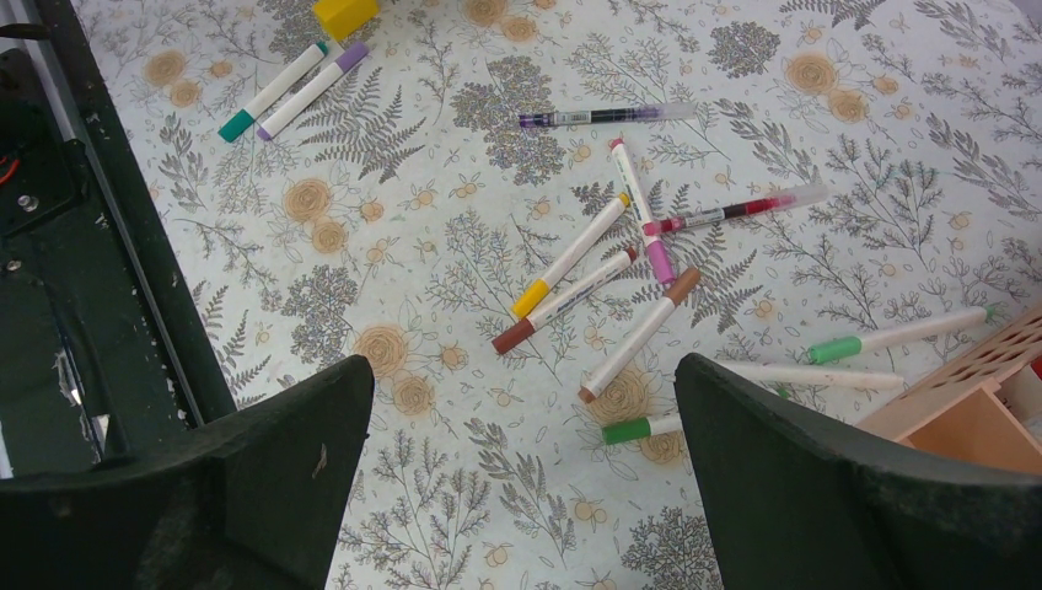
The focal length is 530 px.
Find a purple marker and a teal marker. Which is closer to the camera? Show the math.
Purple marker: pixel (356, 52), depth ≈ 47.2 cm
Teal marker: pixel (844, 347), depth ≈ 35.3 cm
Comparison: 35.3 < 47.2
Closer to the camera: teal marker
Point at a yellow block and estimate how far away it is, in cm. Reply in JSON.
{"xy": [338, 25], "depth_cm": 47.3}
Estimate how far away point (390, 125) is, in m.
0.45
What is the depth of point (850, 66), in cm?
43.5
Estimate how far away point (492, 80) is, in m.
0.46
